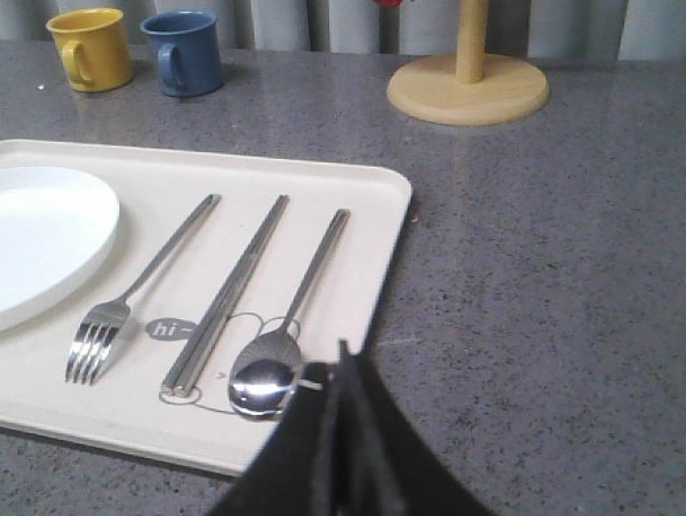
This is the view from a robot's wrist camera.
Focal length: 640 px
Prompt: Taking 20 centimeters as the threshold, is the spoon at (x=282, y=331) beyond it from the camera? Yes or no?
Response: yes

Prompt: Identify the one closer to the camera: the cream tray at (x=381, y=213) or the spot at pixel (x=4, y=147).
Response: the cream tray at (x=381, y=213)

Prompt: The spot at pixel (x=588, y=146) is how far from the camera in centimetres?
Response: around 51.4 centimeters

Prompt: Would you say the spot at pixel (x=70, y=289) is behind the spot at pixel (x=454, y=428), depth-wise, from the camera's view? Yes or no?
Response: yes

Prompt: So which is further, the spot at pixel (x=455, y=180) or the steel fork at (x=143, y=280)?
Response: the spot at pixel (x=455, y=180)

